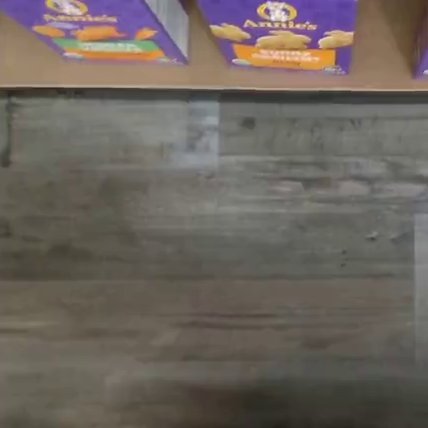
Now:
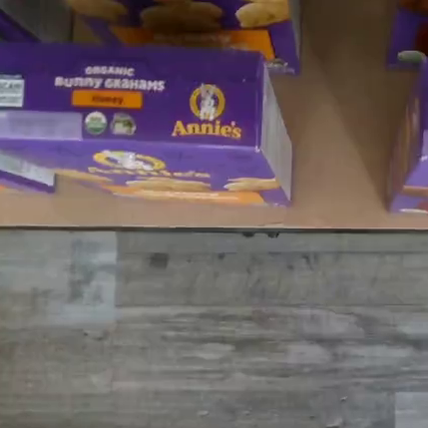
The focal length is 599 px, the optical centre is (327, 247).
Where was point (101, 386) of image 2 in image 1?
[210, 210]
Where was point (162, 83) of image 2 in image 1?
out of view
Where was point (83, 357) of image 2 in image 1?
[197, 190]
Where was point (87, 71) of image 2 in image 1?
out of view
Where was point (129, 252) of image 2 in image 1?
[227, 117]
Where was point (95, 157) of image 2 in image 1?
[259, 8]
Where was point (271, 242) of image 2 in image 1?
[328, 110]
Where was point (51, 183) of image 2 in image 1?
[186, 54]
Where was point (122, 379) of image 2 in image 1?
[225, 205]
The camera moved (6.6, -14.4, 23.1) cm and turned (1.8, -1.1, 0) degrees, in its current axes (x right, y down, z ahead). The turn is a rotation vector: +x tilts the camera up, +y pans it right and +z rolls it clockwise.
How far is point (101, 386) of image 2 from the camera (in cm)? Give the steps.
Same point in image 1: (210, 210)
Lens distortion: small
Without the rotation = (210, 210) rotated by (-1.8, 1.1, 0) degrees = (222, 229)
Disparity in y = 229 - 386 = -157 px
Pixels from centre = 229 - 247 = -18 px
Depth = (focal length * move down - pixels from centre * move ahead) / disparity = (599 * (-14.4) - (-18) * 23.1) / (-157) = (-8625.6 - (-415.8)) / (-157) = -8209.8 / (-157) = 52.3 cm
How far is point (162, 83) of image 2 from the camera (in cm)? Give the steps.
Same point in image 1: out of view, so can't triangulate
Depth by eye ≈ 27.4 cm
